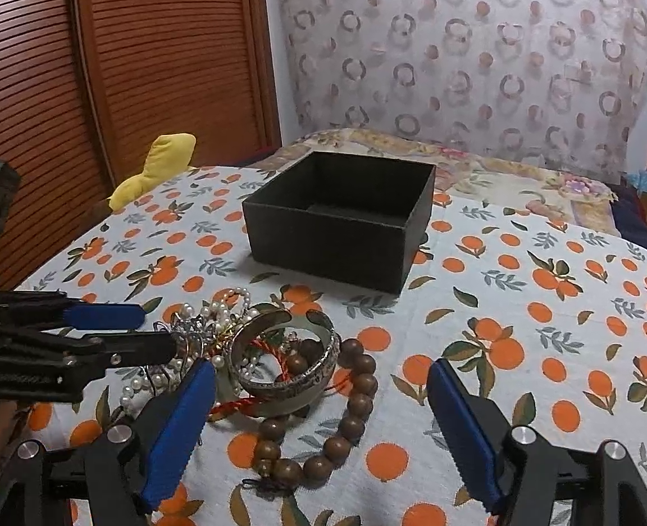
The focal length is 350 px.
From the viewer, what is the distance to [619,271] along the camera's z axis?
0.244m

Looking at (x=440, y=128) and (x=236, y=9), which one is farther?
(x=440, y=128)

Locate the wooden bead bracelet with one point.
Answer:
[346, 420]

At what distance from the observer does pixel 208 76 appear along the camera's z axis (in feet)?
3.353

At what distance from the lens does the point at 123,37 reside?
67.8 cm

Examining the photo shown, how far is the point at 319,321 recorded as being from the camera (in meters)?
0.203

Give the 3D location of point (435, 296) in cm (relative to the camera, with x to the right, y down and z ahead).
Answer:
(8.2, 2.4, 24.2)

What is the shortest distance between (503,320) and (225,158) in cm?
119.3

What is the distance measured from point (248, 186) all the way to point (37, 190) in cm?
63.7

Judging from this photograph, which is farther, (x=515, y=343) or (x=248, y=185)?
(x=248, y=185)

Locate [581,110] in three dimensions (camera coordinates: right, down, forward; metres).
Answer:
(1.470, -0.886, 1.424)

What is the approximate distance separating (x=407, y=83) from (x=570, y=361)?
2.062 m

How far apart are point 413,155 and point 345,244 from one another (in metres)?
1.192

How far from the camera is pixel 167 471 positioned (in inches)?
2.55

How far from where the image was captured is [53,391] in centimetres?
10.0

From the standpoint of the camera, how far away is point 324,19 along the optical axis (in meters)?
1.800

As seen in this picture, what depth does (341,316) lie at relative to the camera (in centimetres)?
23.4

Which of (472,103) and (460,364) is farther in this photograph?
(472,103)
